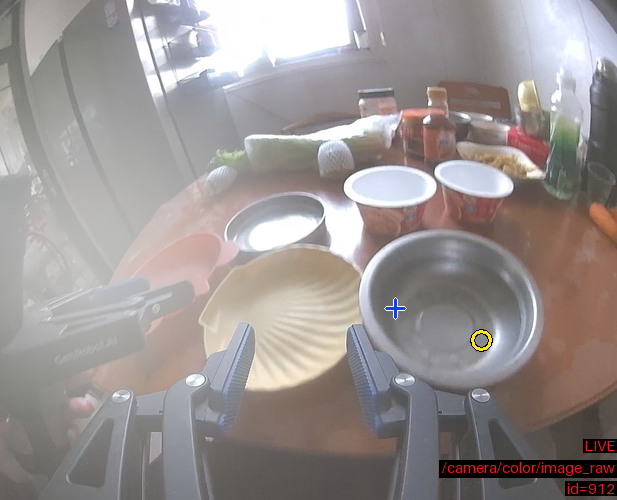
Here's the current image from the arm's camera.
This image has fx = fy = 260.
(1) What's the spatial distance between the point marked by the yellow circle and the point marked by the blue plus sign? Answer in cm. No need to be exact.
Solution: 8
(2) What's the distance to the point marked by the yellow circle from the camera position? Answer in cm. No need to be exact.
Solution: 17
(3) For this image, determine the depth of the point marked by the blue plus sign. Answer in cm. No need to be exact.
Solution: 20
